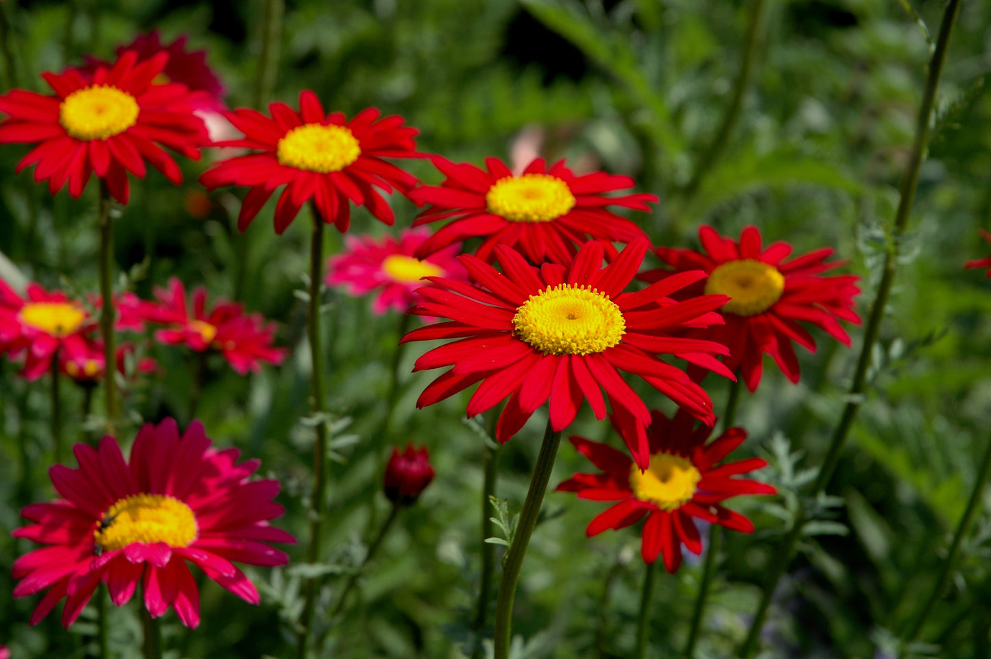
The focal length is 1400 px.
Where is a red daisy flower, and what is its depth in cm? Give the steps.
Location: (566, 338)
Edges: (409, 335), (723, 347)
Apparent size = sqrt((723 - 409)**2 + (347 - 335)**2) = 314 px
True size ~ 6.1 cm
Distance from the camera = focal length * true size / apparent size = 1400 * 6.1 / 314 = 27.2 cm
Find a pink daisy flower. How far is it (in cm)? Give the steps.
Location: (149, 524)
Edges: (15, 562), (276, 492)
Apparent size = sqrt((276 - 15)**2 + (562 - 492)**2) = 270 px
True size ~ 5.9 cm
Distance from the camera = focal length * true size / apparent size = 1400 * 5.9 / 270 = 30.6 cm
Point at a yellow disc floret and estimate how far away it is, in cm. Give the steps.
Location: (570, 321)
Edges: (512, 319), (625, 323)
Apparent size = sqrt((625 - 512)**2 + (323 - 319)**2) = 113 px
True size ~ 2.2 cm
Distance from the camera = focal length * true size / apparent size = 1400 * 2.2 / 113 = 27.3 cm
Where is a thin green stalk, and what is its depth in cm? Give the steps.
Location: (712, 533)
Edges: (690, 658), (739, 373)
Apparent size = sqrt((739 - 690)**2 + (658 - 373)**2) = 289 px
True size ~ 7.0 cm
Distance from the camera = focal length * true size / apparent size = 1400 * 7.0 / 289 = 33.9 cm
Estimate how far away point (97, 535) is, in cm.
29.9
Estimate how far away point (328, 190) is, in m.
0.308
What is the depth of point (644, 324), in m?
0.275
